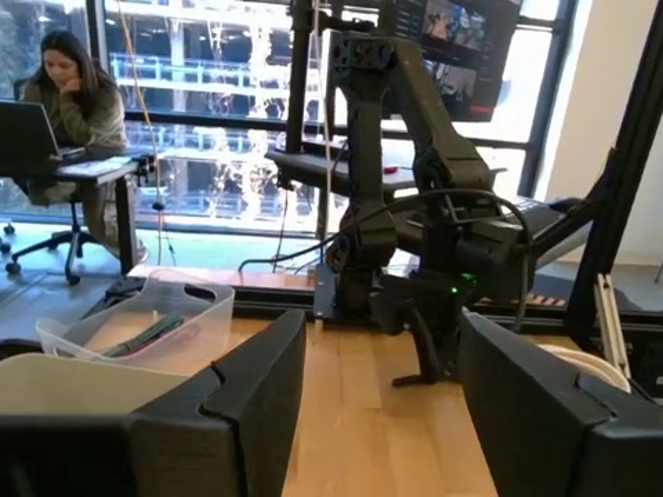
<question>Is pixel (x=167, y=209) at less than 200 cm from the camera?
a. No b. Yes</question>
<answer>a</answer>
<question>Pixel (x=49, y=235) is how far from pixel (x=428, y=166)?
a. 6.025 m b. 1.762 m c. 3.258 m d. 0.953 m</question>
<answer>c</answer>
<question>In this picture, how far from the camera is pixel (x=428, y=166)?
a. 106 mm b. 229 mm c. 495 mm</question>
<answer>c</answer>
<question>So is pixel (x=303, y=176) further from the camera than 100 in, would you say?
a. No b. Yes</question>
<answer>a</answer>
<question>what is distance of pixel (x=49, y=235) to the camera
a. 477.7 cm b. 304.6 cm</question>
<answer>b</answer>
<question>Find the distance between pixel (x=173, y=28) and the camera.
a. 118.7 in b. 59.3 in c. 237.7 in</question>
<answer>a</answer>
